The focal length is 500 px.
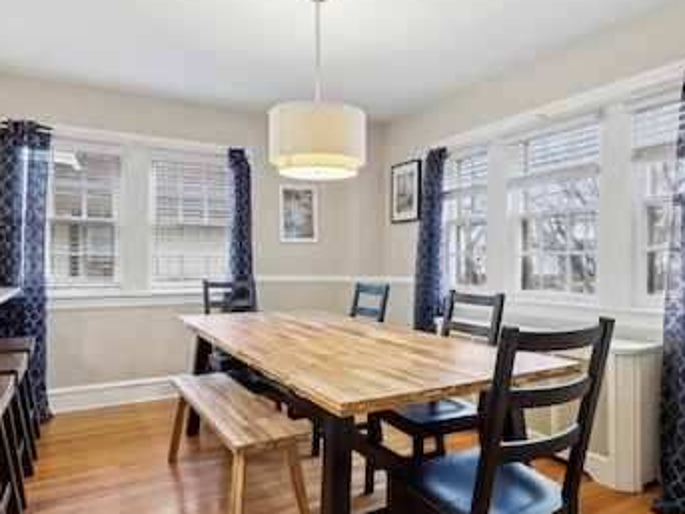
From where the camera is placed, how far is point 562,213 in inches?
127

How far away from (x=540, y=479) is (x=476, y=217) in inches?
107

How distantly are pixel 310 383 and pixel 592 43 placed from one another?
2.70 meters

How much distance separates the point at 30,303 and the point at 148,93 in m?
1.84

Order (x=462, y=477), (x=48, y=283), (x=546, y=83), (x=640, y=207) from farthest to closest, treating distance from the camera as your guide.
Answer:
1. (x=48, y=283)
2. (x=546, y=83)
3. (x=640, y=207)
4. (x=462, y=477)

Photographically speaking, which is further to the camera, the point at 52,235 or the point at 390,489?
the point at 52,235

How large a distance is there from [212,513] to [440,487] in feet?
4.37

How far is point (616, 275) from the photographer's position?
282 cm

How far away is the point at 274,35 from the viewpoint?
3084 mm

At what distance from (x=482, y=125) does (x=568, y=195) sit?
95cm

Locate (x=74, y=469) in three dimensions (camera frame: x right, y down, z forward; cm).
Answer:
(-145, 116, 288)

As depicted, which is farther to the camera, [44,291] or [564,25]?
[44,291]

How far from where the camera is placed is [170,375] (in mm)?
4347

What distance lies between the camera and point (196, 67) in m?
3.63

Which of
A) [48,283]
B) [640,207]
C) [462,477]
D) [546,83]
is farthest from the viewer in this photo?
[48,283]

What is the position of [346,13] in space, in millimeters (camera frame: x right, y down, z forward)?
(38, -1359, 2795)

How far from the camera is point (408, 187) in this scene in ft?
15.3

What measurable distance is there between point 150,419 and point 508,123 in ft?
10.9

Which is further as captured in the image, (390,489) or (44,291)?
(44,291)

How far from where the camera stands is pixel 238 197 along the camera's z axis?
4.46m

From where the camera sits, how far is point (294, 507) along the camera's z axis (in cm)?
240

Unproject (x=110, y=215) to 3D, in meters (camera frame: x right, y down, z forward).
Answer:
(-1.87, -0.35, 4.26)

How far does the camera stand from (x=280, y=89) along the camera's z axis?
4.06m
